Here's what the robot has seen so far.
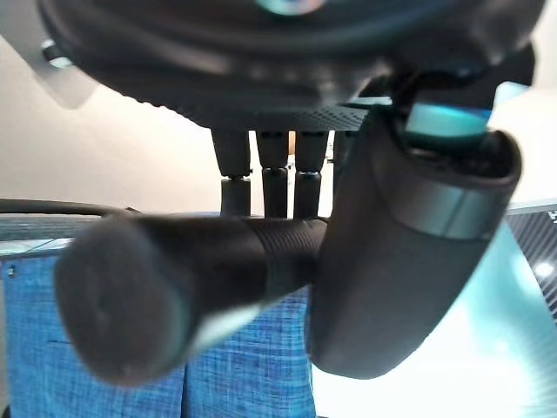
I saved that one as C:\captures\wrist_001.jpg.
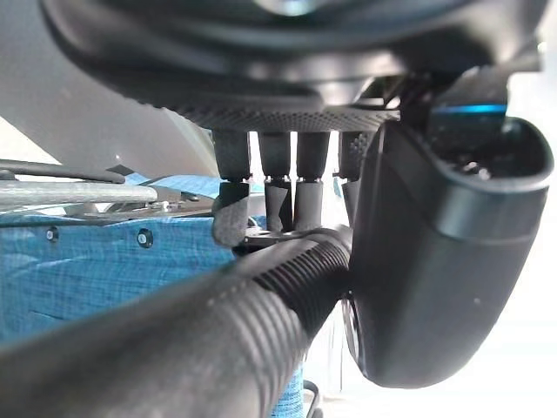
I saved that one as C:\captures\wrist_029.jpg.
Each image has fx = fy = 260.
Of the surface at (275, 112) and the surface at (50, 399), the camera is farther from the surface at (275, 112).
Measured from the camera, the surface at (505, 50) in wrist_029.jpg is 45 millimetres away.
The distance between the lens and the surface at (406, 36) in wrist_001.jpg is 40 millimetres.
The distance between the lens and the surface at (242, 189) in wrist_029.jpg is 137 millimetres.
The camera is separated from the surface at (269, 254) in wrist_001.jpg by 60 millimetres.
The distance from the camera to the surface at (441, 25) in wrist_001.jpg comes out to 39 millimetres.
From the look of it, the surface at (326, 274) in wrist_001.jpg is 60 millimetres from the camera.
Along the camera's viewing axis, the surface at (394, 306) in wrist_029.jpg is 61 millimetres out.
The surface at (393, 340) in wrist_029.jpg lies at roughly 65 millimetres from the camera.
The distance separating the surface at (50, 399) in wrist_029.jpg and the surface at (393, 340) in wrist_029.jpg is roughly 66 millimetres.
